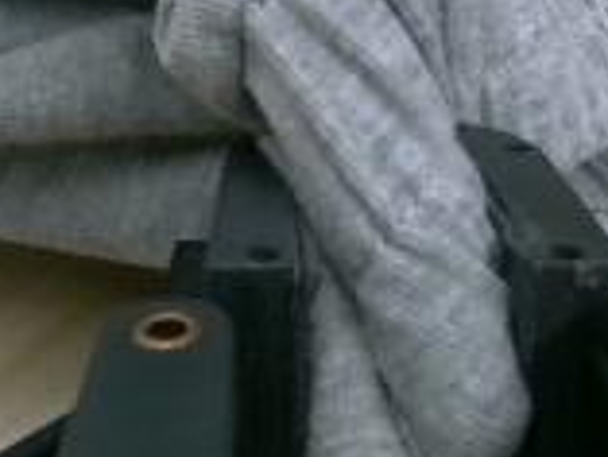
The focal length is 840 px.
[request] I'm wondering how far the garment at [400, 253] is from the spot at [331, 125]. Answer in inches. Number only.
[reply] 0.6
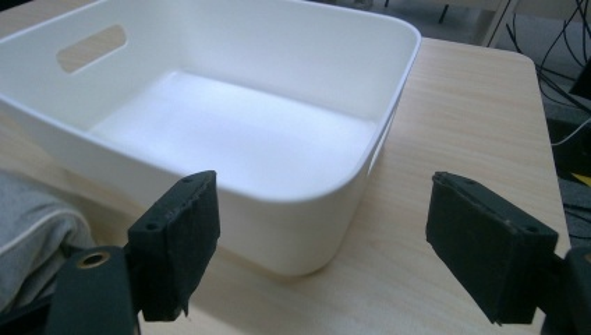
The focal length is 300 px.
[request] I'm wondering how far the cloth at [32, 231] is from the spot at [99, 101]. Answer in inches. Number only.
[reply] 7.8
